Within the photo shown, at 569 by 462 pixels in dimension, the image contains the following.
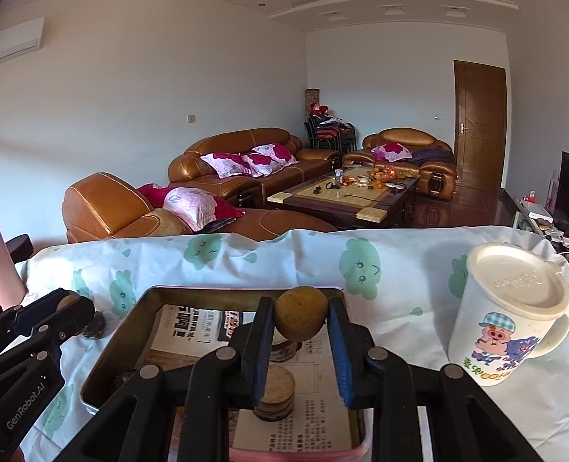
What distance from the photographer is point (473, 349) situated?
137 mm

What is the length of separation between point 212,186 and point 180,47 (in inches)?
70.56

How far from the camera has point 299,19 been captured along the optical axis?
10.286 feet

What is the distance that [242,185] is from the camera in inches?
83.47

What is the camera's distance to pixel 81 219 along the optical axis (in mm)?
1101

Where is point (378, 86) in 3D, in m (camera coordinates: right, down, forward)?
(1.514, -2.404, 3.509)

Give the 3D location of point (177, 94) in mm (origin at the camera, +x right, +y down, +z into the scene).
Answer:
(-1179, -1493, 2323)

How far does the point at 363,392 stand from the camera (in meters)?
0.06

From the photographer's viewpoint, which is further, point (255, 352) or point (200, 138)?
point (200, 138)

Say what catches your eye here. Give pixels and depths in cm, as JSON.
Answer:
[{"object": "lidded white cartoon mug", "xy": [508, 318], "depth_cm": 10.7}]

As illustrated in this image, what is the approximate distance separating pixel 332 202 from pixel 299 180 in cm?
130.0

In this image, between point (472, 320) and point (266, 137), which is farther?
point (266, 137)

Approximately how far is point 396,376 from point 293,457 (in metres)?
0.08

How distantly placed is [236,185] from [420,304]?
200.4 centimetres

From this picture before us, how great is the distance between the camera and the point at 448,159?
2790mm

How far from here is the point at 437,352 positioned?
183 mm

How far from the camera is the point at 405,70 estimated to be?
10.364 ft

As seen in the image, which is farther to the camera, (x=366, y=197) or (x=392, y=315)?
(x=366, y=197)
